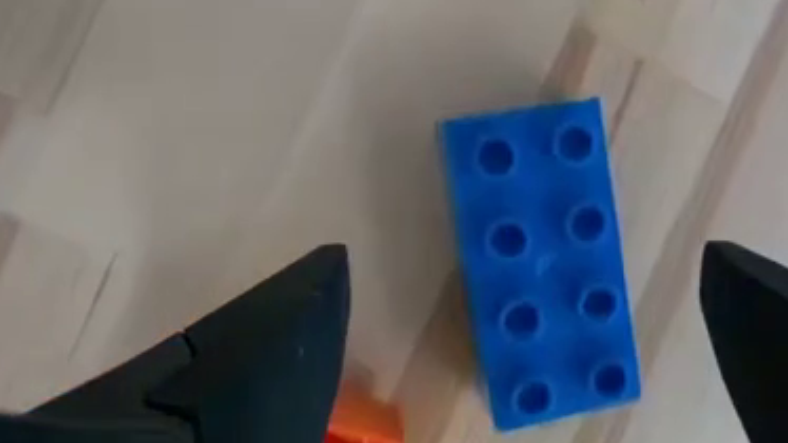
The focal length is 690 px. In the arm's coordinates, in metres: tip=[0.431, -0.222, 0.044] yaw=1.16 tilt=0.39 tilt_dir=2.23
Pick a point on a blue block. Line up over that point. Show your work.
Blue block: pixel (527, 155)
Where the gripper would land: (491, 243)
Gap right in the picture ≈ 0.007 m
Gap up in the picture ≈ 0.018 m
Picture right, in the arm's axes = (cos(yaw), sin(yaw)) = (cos(1.16), sin(1.16)) = (0.399, 0.917)
Picture up, in the arm's axes = (-sin(yaw), cos(yaw)) = (-0.917, 0.399)
Move = gap right * picture right + gap up * picture up = 0.007 * (0.399, 0.917) + 0.018 * (-0.917, 0.399) = (-0.014, 0.014) m
Goal = tip + move = (0.431, -0.222) + (-0.014, 0.014) = (0.417, -0.208) m
Length of the move = sqrt((-0.014)^2 + 0.014^2) = 0.01980 m
Already lined up (within 0.02 m)? 0.01980 < 0.02, so yes
